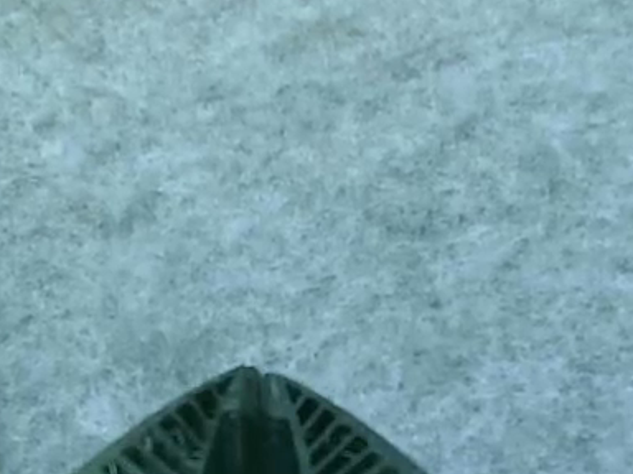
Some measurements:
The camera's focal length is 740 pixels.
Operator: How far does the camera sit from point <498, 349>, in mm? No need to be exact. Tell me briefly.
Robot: The camera sees point <498, 349> at a depth of 154 mm.
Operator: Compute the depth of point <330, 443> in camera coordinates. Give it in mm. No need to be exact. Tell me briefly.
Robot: Along the camera's viewing axis, point <330, 443> is 108 mm out.
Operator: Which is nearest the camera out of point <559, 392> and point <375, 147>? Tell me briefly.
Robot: Measured from the camera, the closer of point <559, 392> and point <375, 147> is point <559, 392>.
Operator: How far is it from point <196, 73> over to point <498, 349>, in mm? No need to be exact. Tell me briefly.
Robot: The 3D distance between point <196, 73> and point <498, 349> comes to 101 mm.
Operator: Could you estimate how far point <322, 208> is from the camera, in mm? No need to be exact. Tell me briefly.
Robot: The range from the camera to point <322, 208> is 170 mm.
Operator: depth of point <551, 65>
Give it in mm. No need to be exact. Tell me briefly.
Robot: The camera is separated from point <551, 65> by 177 mm.
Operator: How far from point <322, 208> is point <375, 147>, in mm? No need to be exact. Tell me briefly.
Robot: From point <375, 147> to point <322, 208> it is 19 mm.
